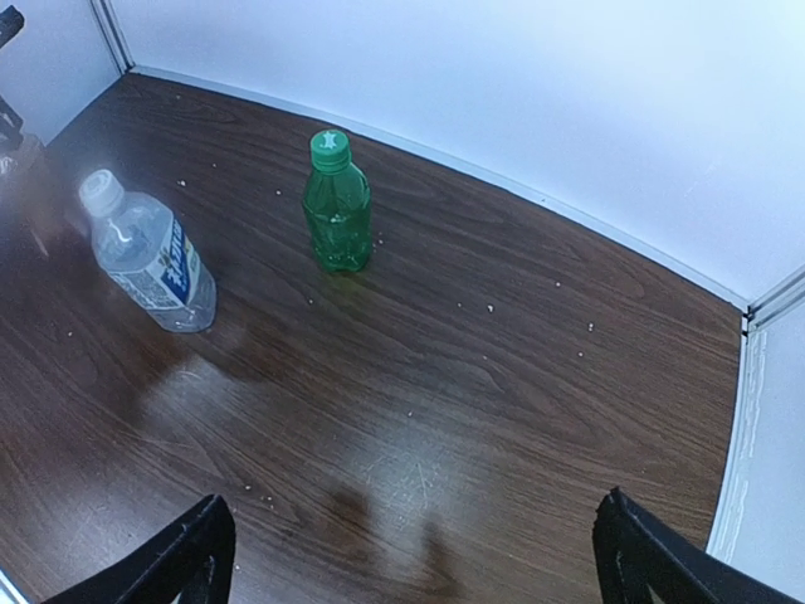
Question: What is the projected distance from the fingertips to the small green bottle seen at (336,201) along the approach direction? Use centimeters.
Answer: 28.3 centimeters.

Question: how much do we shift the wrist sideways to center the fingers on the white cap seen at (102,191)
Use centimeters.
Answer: Left: 21.0 centimeters.

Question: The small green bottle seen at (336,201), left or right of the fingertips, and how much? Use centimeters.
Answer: Left: 6.2 centimeters.

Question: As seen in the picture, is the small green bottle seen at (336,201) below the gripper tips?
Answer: No.

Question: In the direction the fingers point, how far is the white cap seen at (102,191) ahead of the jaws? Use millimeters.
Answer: 179 millimeters.

